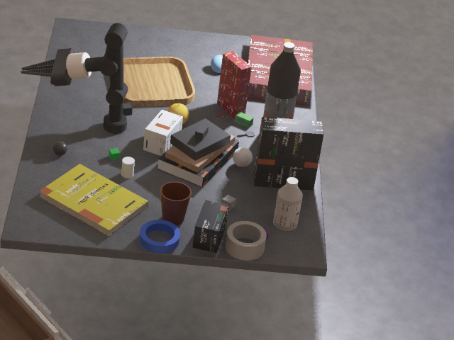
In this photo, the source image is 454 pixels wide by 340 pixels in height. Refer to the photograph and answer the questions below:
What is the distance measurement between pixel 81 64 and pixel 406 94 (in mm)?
1983

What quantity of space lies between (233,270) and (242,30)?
1565 mm

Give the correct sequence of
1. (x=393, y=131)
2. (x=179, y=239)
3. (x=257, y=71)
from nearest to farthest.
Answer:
(x=179, y=239)
(x=257, y=71)
(x=393, y=131)

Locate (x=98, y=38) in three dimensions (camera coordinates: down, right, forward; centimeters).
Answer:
(-42.5, -41.6, 407.2)

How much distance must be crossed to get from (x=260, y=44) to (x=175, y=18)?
147.7cm

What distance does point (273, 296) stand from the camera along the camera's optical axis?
410.6 cm

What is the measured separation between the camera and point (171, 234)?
10.919ft

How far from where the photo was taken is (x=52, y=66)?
141.95 inches

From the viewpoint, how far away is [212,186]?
3513 millimetres

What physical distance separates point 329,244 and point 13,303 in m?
1.455

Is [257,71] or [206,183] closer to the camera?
[206,183]

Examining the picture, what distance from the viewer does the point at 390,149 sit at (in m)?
4.835

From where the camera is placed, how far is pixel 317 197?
352.0cm

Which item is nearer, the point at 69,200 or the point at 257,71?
the point at 69,200

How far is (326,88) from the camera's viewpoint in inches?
202.03

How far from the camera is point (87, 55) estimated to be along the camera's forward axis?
3.581 meters

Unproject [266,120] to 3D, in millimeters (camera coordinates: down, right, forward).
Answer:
(-135, 108, 3452)
